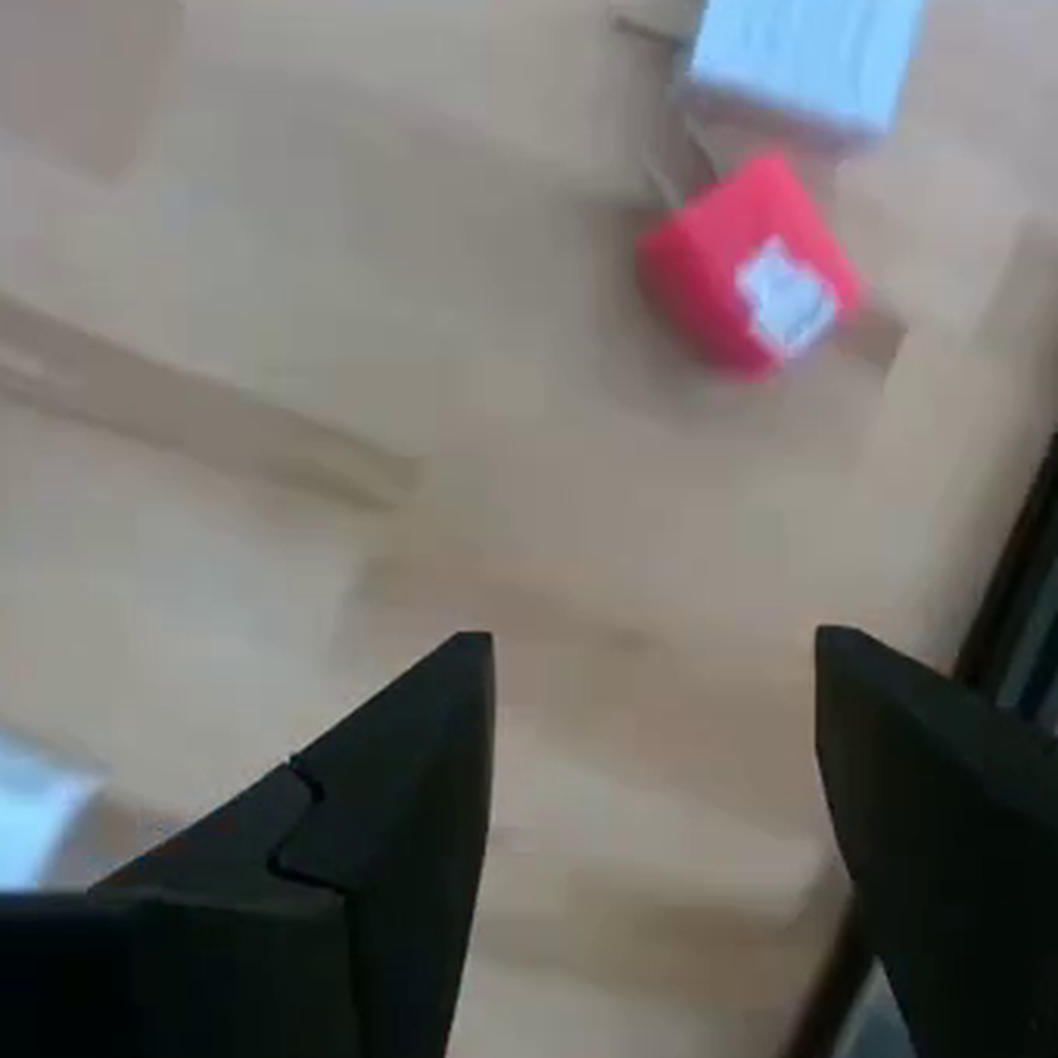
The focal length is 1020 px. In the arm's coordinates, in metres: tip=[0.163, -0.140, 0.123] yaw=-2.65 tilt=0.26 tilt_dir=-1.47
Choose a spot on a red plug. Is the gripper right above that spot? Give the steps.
Red plug: at (748, 272)
Spot straight below the gripper: (563, 523)
Error right in the picture ≈ 0.035 m
Error up in the picture ≈ 0.057 m
Picture right, in the arm's axes = (cos(yaw), sin(yaw)) = (cos(-2.65), sin(-2.65)) = (-0.882, -0.472)
Picture up, in the arm's axes = (-sin(yaw), cos(yaw)) = (0.472, -0.882)
Move = error right × picture right + error up × picture up = 0.035 × (-0.882, -0.472) + 0.057 × (0.472, -0.882) = (-0.004, -0.067) m
Goal = tip + move = (0.163, -0.140) + (-0.004, -0.067) = (0.159, -0.207) m
Distance to move = √((-0.004)² + (-0.067)²) = 0.067 m
Lined up (within 0.02 m)? 0.067 ≥ 0.02, so no
